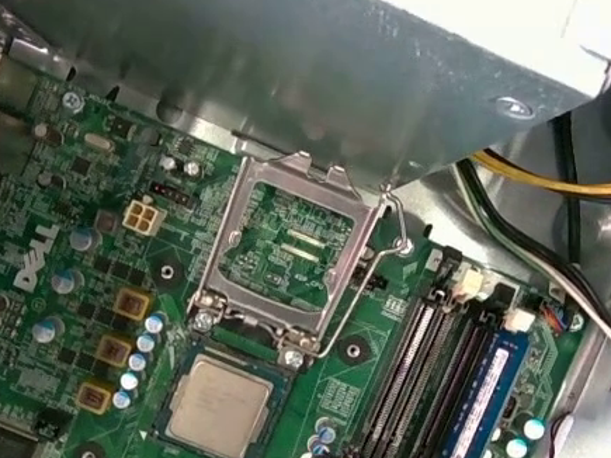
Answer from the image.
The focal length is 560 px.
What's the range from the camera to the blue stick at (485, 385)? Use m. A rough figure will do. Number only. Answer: 0.19
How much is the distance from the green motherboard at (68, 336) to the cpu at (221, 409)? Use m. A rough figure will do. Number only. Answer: 0.06
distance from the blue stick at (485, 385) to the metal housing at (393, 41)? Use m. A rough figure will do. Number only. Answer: 0.15
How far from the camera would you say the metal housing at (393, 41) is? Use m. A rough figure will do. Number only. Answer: 0.08
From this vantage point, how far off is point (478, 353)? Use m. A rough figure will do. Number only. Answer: 0.20
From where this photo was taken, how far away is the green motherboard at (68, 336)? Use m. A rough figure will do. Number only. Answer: 0.20
